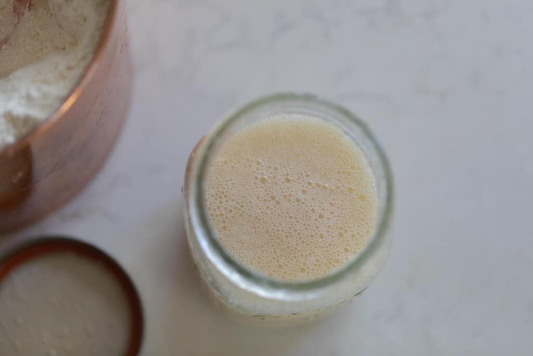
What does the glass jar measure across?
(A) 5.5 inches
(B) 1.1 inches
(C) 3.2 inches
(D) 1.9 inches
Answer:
(C) 3.2 inches
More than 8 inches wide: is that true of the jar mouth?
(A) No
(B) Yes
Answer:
(A) No
